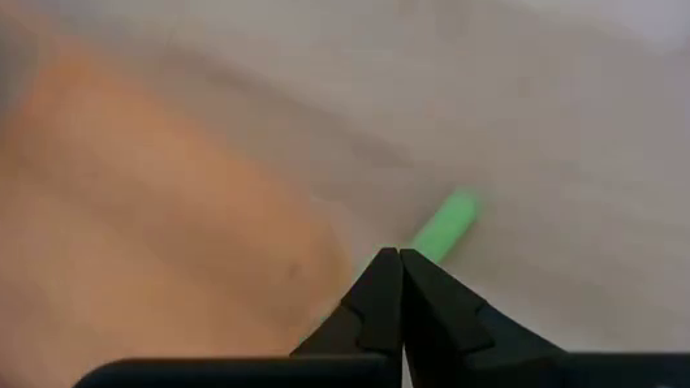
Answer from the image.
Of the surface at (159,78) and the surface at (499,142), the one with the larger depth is the surface at (159,78).
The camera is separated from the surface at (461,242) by 5.2in.
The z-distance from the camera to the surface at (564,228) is 4.9in.
